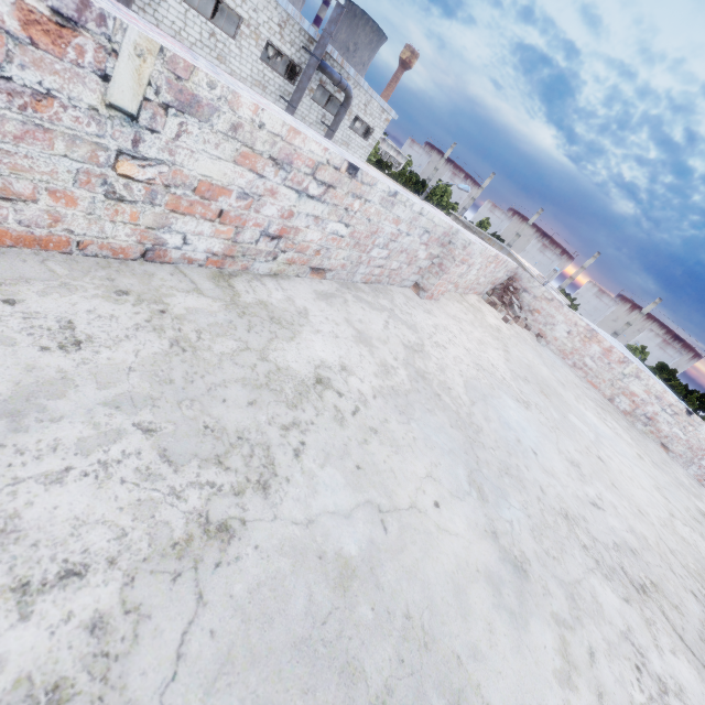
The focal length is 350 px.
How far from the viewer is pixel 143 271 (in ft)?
5.05

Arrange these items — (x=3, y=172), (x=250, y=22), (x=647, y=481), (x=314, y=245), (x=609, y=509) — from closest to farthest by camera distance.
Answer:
(x=3, y=172)
(x=314, y=245)
(x=609, y=509)
(x=647, y=481)
(x=250, y=22)

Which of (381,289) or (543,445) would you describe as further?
(381,289)

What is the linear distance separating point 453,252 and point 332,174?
7.12 ft

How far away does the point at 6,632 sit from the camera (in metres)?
0.63

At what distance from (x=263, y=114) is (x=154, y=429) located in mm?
1278

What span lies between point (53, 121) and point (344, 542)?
157 centimetres

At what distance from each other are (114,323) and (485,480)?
6.34 feet

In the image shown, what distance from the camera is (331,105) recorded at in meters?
31.8

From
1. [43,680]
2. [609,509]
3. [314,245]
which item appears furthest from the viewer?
[609,509]

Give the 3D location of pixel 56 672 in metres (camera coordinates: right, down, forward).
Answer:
(-0.53, 0.57, 0.63)

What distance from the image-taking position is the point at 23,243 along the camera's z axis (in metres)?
1.23

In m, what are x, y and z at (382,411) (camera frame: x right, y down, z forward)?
(0.16, 0.31, 1.87)

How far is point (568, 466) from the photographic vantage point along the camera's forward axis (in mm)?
2941

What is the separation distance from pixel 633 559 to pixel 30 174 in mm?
3749

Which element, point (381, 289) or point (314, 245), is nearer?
point (314, 245)

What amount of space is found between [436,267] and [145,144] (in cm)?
310

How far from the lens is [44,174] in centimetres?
112

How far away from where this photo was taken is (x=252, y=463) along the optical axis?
1175mm

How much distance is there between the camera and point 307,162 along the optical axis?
69.3 inches

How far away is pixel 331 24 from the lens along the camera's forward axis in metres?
19.5

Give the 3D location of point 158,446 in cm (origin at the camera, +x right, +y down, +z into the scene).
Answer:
(-57, 27, 103)

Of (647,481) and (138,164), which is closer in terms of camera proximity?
(138,164)
